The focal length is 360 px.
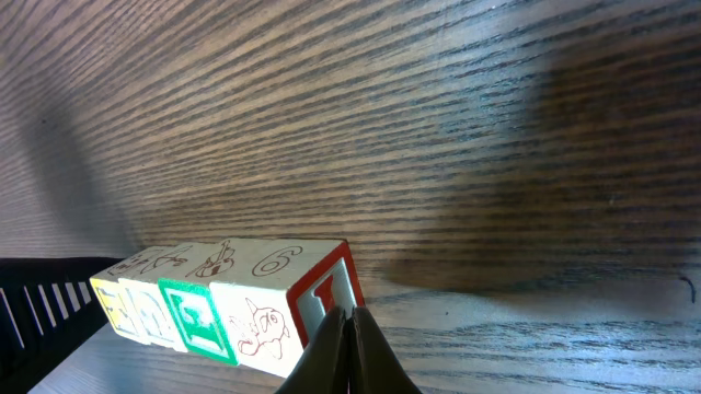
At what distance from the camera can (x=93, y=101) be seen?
156 mm

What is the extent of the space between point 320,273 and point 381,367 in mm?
39

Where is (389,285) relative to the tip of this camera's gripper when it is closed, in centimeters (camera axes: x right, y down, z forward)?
(1.3, -0.8, 1.2)

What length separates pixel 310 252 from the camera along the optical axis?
10.6 centimetres

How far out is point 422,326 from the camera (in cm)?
10.6

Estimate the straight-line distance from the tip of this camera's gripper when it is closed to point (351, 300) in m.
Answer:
0.01

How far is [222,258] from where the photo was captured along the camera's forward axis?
0.393 feet

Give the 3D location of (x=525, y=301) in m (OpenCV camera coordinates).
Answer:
(0.043, 0.026, 0.086)

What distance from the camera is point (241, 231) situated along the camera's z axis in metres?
0.14

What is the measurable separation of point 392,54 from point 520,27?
27mm

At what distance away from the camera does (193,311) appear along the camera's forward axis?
11.0cm

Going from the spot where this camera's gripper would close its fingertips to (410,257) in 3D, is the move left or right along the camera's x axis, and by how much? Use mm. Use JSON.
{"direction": "right", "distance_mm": 18}

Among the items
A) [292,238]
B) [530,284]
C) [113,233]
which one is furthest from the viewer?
[113,233]

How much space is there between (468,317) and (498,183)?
0.04 m

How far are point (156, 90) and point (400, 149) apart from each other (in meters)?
0.10

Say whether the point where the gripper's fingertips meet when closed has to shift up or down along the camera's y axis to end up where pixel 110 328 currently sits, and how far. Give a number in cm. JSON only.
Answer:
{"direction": "down", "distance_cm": 6.2}

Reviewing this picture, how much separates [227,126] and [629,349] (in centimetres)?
12.4

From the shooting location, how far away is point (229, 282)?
9.8 centimetres

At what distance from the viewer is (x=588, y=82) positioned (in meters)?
0.07

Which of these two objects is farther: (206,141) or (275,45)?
(206,141)

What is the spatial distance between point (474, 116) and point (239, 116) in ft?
0.24

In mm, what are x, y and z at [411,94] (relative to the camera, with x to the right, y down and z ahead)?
(15, -24, 83)

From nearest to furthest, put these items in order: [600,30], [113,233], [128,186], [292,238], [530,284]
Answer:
[600,30]
[530,284]
[292,238]
[128,186]
[113,233]

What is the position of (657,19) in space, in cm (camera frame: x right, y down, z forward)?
(5.1, -2.9, 5.8)

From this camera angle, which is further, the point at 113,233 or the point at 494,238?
the point at 113,233

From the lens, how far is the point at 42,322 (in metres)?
0.15

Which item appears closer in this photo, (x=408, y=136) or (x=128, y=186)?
(x=408, y=136)
